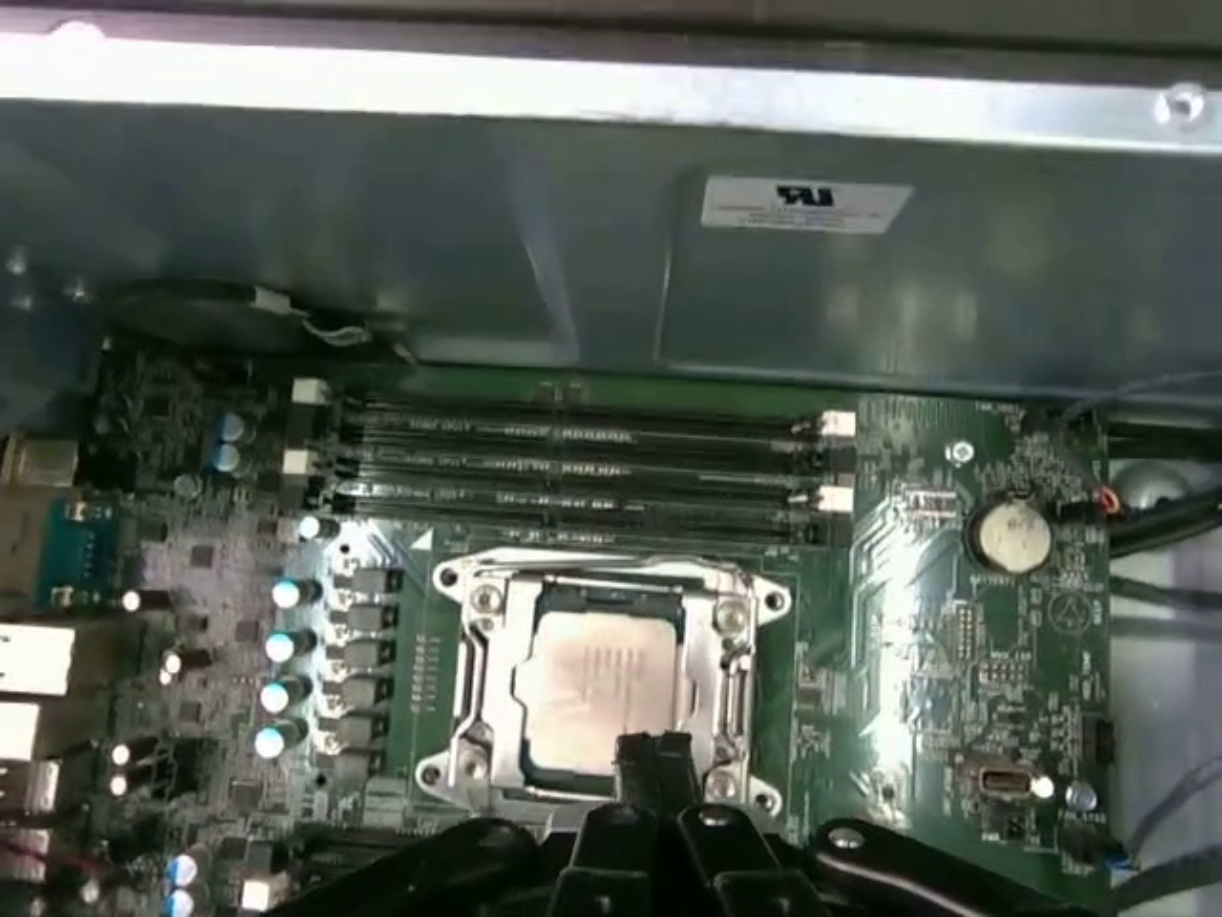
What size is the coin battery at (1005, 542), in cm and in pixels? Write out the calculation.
Real size ≈ 2.2 cm
Opposite edges: (998, 570), (1019, 496)
Size in the image = √((1019 - 998)² + (570 - 496)²) = 77 px
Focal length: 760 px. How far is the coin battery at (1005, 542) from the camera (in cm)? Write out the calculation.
Distance from the camera = focal length × real size / size in the image = 760 × 2.2 / 77 = 21.7 cm
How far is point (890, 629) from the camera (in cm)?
21.8
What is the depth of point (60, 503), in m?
0.22
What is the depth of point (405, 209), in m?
0.13
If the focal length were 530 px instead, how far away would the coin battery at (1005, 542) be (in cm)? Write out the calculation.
Distance from the camera = focal length × real size / size in the image = 530 × 2.2 / 77 = 15.1 cm
